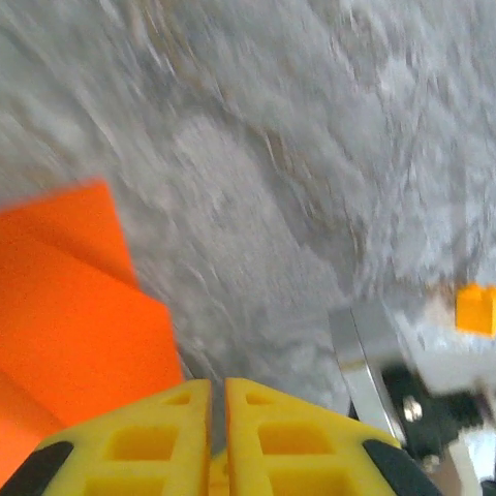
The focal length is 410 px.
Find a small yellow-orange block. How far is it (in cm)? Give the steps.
Pixel: (479, 305)
Endpoints: (476, 333), (483, 287)
Size in the image = sqrt((483 - 476)^2 + (333 - 287)^2) = 47 px
Actual size ≈ 4.5 cm
Depth = focal length * actual size / size in the image = 410 * 4.5 / 47 = 39.3 cm
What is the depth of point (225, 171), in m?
0.19
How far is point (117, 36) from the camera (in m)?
0.15
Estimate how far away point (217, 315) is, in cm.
19.1
